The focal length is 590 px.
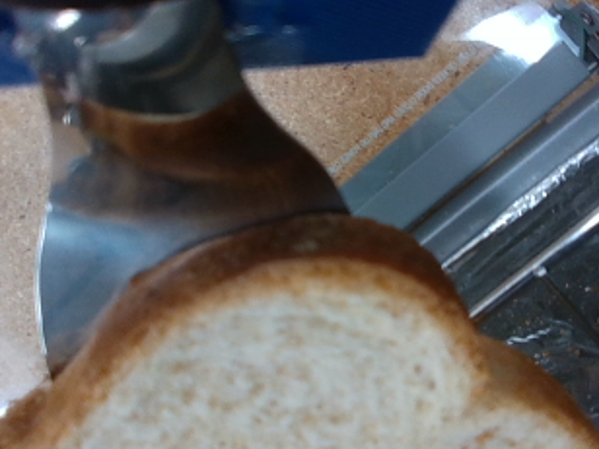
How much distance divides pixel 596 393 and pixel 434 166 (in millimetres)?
89

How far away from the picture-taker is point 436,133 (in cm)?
17.4

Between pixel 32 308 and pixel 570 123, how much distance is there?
220 mm

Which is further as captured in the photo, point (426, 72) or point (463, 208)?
point (426, 72)

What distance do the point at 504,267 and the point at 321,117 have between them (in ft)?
0.335

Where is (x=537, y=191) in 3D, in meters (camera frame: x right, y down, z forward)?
(0.064, -0.009, 0.158)

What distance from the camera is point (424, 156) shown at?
174 mm

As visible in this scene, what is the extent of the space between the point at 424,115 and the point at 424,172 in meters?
0.017

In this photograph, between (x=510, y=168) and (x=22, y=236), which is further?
(x=22, y=236)

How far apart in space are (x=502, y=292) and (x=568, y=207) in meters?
0.032

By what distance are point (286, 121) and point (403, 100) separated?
0.048m

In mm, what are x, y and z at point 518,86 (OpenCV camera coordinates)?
(63, -40, 170)

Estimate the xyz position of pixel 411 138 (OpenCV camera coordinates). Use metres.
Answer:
(0.033, -0.025, 0.176)

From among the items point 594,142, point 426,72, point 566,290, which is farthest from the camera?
point 426,72

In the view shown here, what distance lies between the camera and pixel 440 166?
173 mm

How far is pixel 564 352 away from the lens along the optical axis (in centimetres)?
18.3

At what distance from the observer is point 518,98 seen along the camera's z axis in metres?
0.170

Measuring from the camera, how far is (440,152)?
17.3 centimetres

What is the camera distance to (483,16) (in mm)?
229

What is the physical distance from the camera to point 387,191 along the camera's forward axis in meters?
0.176

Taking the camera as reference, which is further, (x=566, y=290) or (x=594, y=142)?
(x=566, y=290)

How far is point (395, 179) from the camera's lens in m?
0.176

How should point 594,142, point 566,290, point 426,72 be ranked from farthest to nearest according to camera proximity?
point 426,72 → point 566,290 → point 594,142
